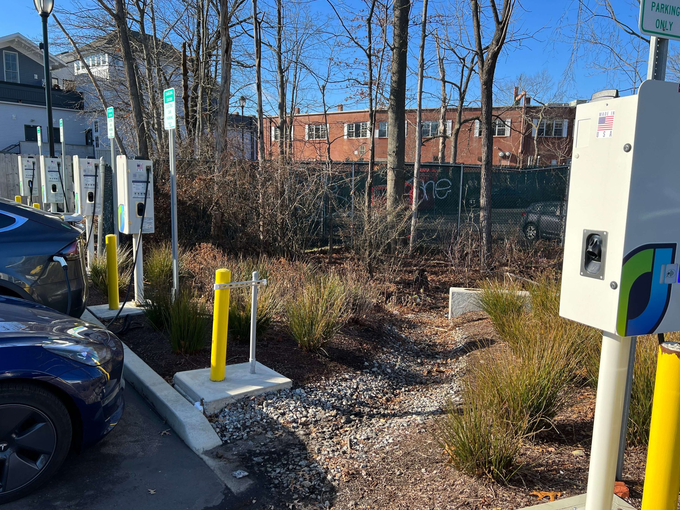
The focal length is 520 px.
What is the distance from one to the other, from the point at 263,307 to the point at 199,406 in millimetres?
1940

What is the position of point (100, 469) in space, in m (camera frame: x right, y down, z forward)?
(-1.70, 1.52, 3.72)

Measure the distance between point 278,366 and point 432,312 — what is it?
13.7 feet

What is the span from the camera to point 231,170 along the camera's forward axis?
1057cm

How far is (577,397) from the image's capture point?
4490mm

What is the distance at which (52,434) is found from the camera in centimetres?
334

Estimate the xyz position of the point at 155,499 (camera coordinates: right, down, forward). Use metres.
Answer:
(-1.20, 1.59, 3.40)

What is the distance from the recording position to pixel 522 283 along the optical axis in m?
8.37

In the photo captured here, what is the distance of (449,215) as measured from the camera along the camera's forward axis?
14.4 meters

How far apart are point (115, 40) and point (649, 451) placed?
23.3m

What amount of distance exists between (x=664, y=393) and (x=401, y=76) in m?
10.8

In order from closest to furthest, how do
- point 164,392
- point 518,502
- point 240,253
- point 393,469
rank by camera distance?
point 518,502 → point 393,469 → point 164,392 → point 240,253

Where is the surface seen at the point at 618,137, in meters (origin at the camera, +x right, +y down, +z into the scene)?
(1.24, -0.52, 2.32)

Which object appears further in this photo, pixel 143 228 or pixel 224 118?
pixel 224 118

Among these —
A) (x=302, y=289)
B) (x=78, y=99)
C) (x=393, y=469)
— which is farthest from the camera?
(x=78, y=99)

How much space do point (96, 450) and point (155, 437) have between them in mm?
439

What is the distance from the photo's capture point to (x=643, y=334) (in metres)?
2.51

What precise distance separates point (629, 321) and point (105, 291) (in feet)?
25.8

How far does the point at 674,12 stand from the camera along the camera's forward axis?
281 centimetres

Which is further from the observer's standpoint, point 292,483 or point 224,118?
point 224,118

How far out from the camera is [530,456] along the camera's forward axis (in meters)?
3.65

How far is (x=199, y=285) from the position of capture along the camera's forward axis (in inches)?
334

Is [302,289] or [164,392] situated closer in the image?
[164,392]
